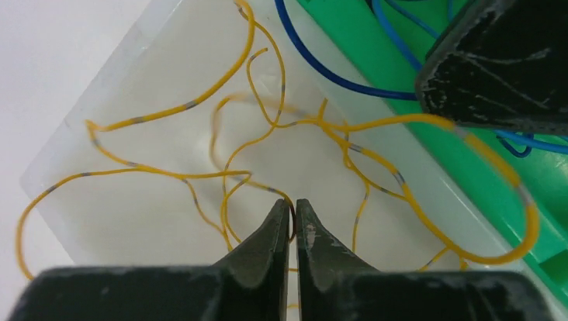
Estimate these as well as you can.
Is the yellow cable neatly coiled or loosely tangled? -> Loosely tangled
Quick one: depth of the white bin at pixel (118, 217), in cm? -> 22.3 centimeters
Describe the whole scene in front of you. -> Your dark gripper reaches in from the bottom of the view, over a white bin where yellow cable with darker bands lies in loose loops. At the upper right is a green container or surface with blue cables and a black object. The upper left shows a plain pale surface.
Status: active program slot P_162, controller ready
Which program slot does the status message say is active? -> P_162
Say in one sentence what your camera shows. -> A dark gripper holds a thin yellow cable above a white bin with more yellow cable in it, next to a green area with blue cables.
